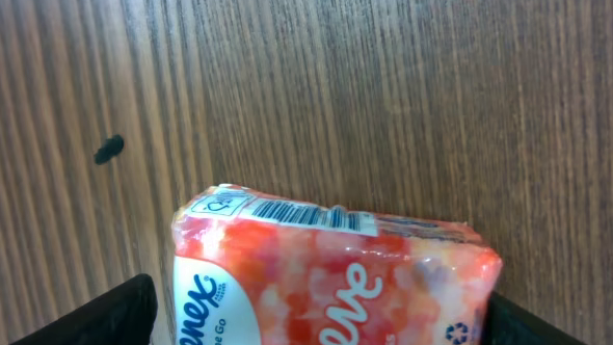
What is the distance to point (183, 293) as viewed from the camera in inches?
2.89

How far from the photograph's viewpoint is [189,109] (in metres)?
0.10

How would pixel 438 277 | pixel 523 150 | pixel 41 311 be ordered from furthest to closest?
pixel 41 311
pixel 523 150
pixel 438 277

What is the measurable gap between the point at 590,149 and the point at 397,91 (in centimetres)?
5.1

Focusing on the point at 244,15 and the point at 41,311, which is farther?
the point at 41,311

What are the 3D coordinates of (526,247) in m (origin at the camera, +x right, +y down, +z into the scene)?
(0.060, 0.021, 0.093)

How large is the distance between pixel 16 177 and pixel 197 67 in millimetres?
80

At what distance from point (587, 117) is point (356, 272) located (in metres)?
0.07

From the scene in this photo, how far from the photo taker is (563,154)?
0.09 m

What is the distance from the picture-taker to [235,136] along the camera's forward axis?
102 mm

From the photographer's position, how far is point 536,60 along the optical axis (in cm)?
8.6

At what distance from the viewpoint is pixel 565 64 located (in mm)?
85

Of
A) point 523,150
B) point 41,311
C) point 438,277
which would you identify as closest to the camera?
point 438,277

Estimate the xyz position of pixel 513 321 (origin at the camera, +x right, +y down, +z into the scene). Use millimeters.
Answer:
(42, 30, 69)

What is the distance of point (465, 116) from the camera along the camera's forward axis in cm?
9.0

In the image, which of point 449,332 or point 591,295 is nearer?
point 449,332

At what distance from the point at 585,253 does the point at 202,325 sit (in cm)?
10.0

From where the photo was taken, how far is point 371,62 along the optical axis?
92 mm

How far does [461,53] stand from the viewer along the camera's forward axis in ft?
0.29

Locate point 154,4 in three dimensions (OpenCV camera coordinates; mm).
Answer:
(-46, -51, 100)

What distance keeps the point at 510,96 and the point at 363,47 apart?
4.1 centimetres

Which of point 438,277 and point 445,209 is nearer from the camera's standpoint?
point 438,277

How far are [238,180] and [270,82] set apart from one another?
1.22 inches
